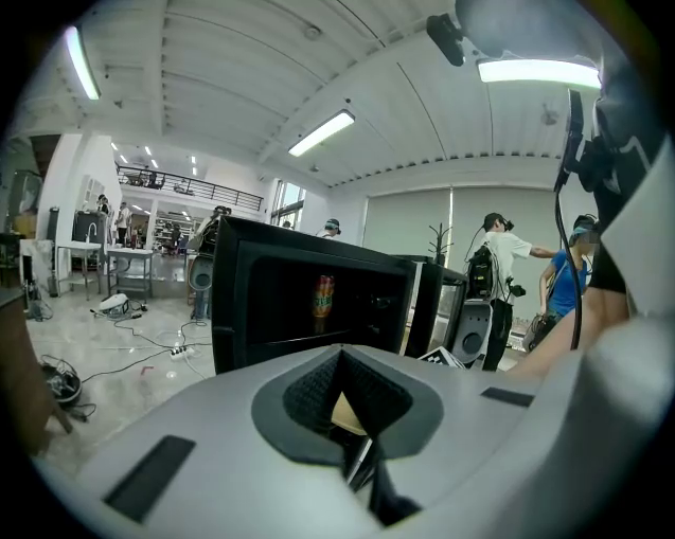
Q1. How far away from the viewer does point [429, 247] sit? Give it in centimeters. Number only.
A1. 248

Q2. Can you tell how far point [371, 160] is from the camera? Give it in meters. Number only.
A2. 2.46

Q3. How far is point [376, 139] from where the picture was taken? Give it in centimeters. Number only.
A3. 191

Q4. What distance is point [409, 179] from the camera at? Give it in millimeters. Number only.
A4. 2508

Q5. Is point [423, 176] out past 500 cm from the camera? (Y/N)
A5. N.

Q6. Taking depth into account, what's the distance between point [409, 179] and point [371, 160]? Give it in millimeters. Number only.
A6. 763

